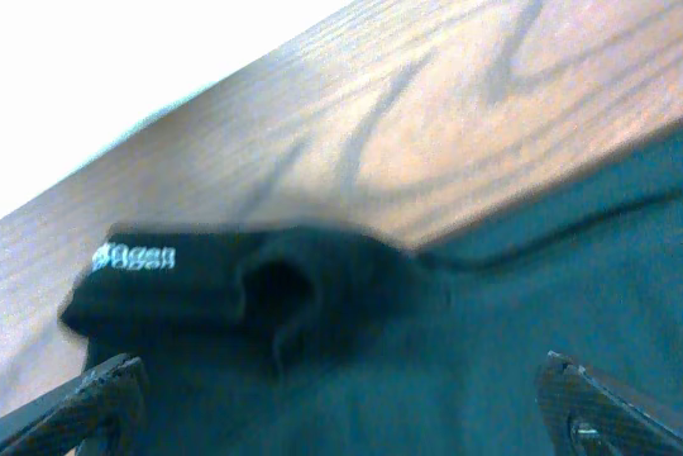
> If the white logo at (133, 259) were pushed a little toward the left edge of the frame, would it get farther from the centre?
yes
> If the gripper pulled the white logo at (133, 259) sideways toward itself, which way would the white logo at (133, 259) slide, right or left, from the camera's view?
right
